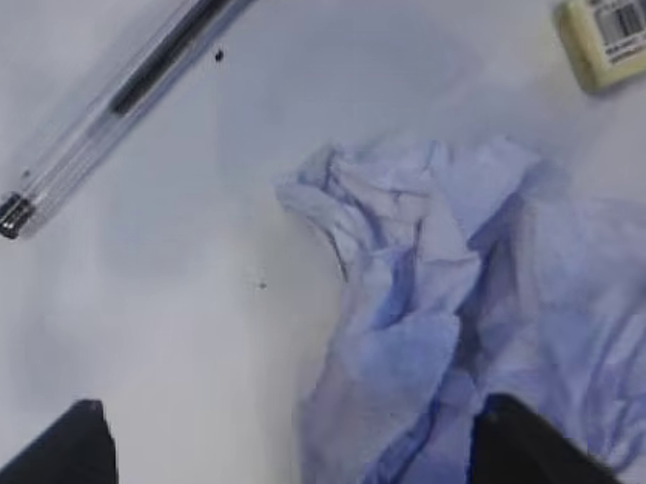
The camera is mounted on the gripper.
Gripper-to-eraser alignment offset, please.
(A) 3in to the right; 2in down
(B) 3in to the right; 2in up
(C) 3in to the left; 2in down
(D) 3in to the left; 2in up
B
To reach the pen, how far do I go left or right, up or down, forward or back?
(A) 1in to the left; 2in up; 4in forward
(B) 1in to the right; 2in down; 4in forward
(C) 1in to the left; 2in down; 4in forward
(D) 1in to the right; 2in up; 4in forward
A
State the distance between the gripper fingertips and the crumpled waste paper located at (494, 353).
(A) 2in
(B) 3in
A
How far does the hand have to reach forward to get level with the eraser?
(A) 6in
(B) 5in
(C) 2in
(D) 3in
D
